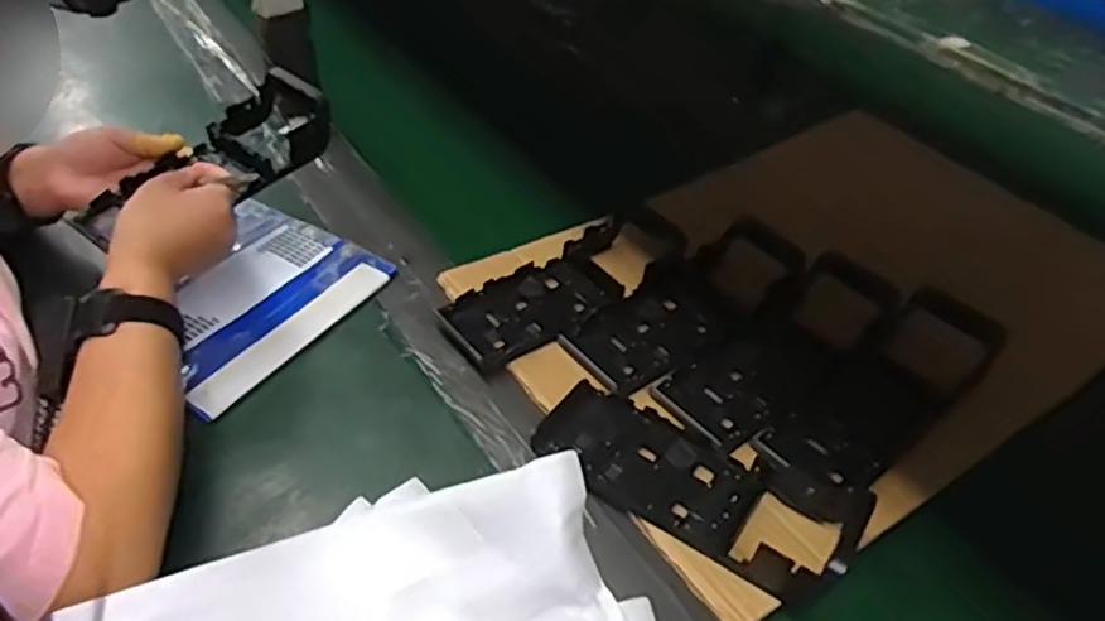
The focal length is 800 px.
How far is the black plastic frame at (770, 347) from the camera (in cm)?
63.8
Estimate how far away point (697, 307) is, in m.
0.65
